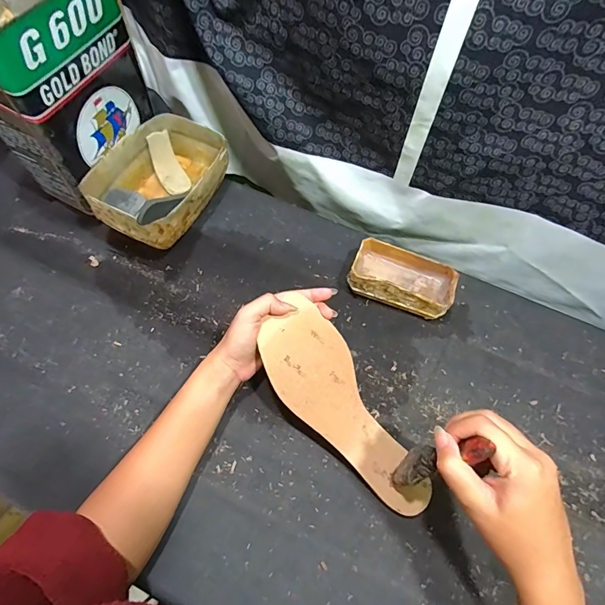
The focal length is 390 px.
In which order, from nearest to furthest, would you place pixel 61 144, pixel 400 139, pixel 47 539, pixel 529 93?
pixel 47 539, pixel 61 144, pixel 529 93, pixel 400 139

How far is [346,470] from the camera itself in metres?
0.40

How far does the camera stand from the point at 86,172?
47.3cm

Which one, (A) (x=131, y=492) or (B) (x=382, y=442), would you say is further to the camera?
(B) (x=382, y=442)

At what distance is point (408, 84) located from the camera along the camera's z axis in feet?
1.74

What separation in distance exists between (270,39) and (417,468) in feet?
2.01

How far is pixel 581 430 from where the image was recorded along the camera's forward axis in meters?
0.46

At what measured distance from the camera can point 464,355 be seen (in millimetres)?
477

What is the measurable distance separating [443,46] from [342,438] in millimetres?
479

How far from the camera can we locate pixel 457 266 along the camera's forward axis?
0.81m

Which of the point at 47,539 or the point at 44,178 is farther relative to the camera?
the point at 44,178

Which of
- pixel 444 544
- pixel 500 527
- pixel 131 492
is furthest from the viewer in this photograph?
pixel 444 544

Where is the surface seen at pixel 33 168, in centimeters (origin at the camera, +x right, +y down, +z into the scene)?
(-34.7, -17.3, 50.1)

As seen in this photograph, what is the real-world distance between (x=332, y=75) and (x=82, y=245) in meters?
0.44

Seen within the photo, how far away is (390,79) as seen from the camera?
535 millimetres

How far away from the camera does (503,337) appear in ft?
1.59

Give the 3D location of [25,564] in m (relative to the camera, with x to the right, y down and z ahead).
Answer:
(-0.180, 0.170, 0.252)

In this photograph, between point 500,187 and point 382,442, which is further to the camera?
point 500,187

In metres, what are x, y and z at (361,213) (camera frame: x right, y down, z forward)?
(0.114, -0.173, 0.752)

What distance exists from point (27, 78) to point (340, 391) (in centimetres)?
42.8

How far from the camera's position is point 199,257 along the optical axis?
0.54 m

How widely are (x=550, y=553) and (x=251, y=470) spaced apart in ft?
0.84

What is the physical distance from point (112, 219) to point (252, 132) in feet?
1.49
